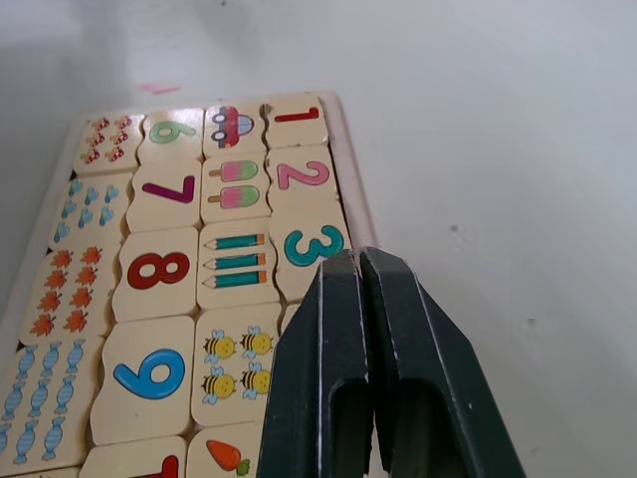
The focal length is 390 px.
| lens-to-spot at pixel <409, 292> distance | 7.4 cm |
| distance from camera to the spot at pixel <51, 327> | 12.5 cm |
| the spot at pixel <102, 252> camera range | 14.0 cm |
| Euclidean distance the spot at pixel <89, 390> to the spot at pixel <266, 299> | 5.8 cm |
